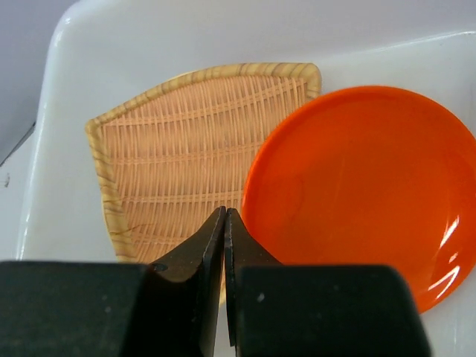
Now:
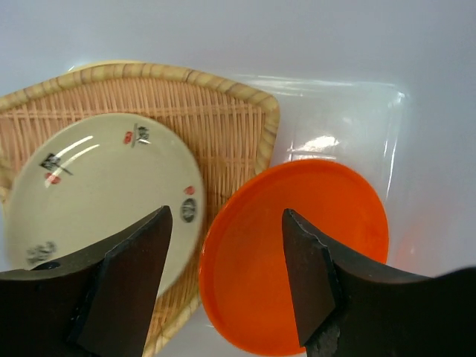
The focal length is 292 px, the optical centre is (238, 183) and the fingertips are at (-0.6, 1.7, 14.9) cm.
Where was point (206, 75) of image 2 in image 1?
[254, 64]
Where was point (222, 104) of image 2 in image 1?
[270, 86]
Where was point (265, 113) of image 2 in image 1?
[306, 82]
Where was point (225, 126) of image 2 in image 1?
[274, 106]
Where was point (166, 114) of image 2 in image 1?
[225, 108]
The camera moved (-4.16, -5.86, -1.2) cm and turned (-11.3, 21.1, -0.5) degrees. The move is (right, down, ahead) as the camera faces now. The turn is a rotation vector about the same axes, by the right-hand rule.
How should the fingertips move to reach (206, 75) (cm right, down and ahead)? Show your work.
Match in image 1: (254, 64)
Lens distortion: small
Without the rotation = (254, 64) rotated by (11.3, -21.1, 0.5) degrees = (140, -20)
Shift in y = -20 - 75 = -95 px
Pixels from centre = -20 - 183 = -203 px
Depth = (focal length × move down - pixels from centre × move ahead) / shift = (292 × (-5.86) - (-203) × (-1.2)) / (-95) = (-1711.12 - 243.6) / (-95) = -1954.72 / (-95) = 20.6 cm
Right of the camera = (x - centre x) × depth / focal length = (206 - 238) × 20.6 / 292 = -2.3 cm
Down from the camera = (y - centre y) × depth / focal length = (75 - 183) × 20.6 / 292 = -7.6 cm
From the fingertips = (right, down, depth) - fingertips = (-2.3, -7.6, 20.6) - (-0.6, 1.7, 14.9) = (-1.7, -9.3, 5.7) cm
Between the fingers? no
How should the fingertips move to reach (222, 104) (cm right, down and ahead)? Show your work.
Match in image 1: (270, 86)
Lens distortion: small
Without the rotation = (270, 86) rotated by (11.3, -21.1, 0.5) degrees = (159, 12)
Shift in y = 12 - 104 = -92 px
Pixels from centre = 12 - 183 = -171 px
Depth = (focal length × move down - pixels from centre × move ahead) / shift = (292 × (-5.86) - (-171) × (-1.2)) / (-92) = (-1711.12 - 205.2) / (-92) = -1916.32 / (-92) = 20.8 cm
Right of the camera = (x - centre x) × depth / focal length = (222 - 238) × 20.8 / 292 = -1.1 cm
Down from the camera = (y - centre y) × depth / focal length = (104 - 183) × 20.8 / 292 = -5.6 cm
From the fingertips = (right, down, depth) - fingertips = (-1.1, -5.6, 20.8) - (-0.6, 1.7, 14.9) = (-0.5, -7.3, 5.9) cm
Between the fingers? no
